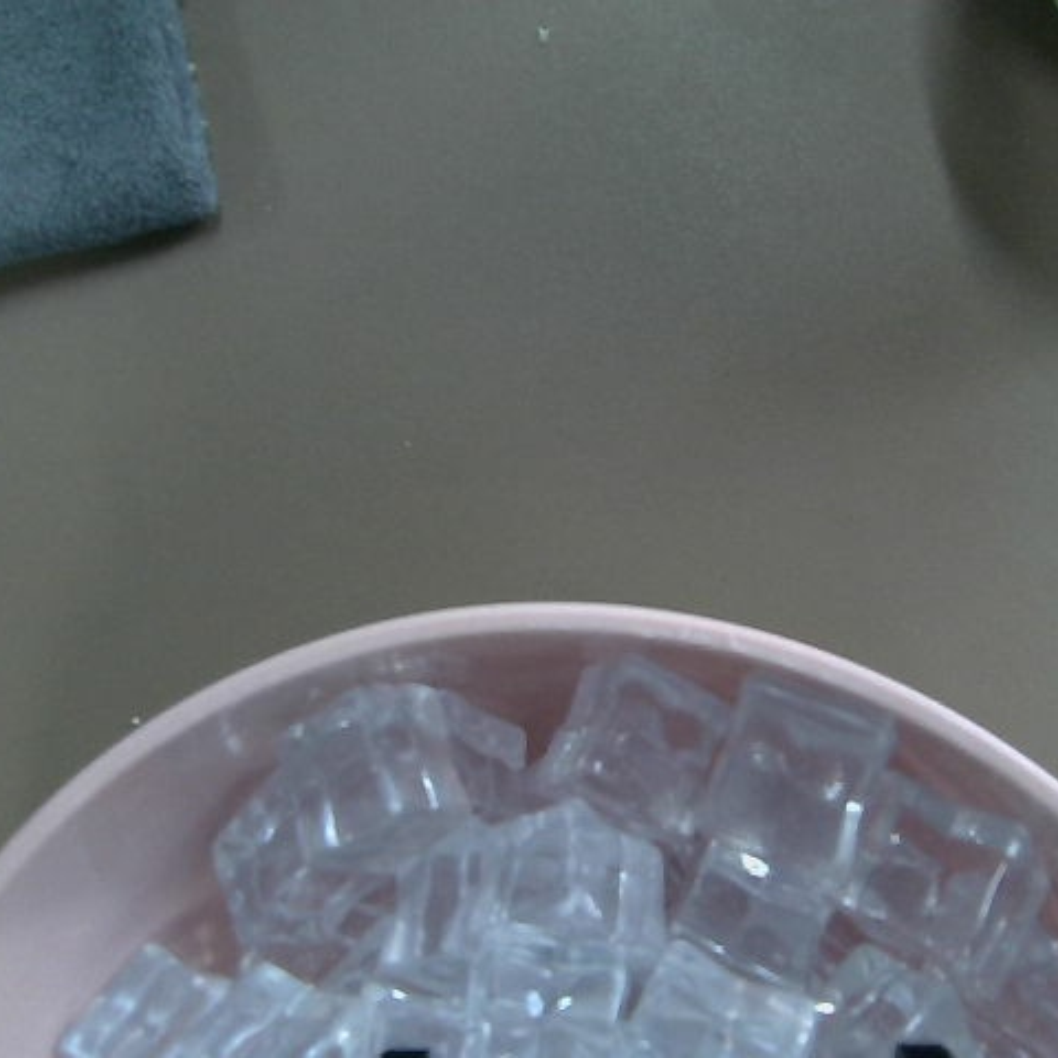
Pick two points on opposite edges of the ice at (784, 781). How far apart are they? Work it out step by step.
True size ≈ 2.2 cm
Edge pixels: (719, 758), (860, 809)
Size in the image = sqrt((860 - 719)^2 + (809 - 758)^2) = 150 px
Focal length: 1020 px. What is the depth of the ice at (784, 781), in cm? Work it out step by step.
Distance from the camera = focal length * true size / size in the image = 1020 * 2.2 / 150 = 15.0 cm
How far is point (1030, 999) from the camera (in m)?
0.153
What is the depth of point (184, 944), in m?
0.182
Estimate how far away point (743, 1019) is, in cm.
15.0
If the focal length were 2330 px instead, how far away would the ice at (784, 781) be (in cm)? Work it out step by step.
Distance from the camera = focal length * true size / size in the image = 2330 * 2.2 / 150 = 34.2 cm
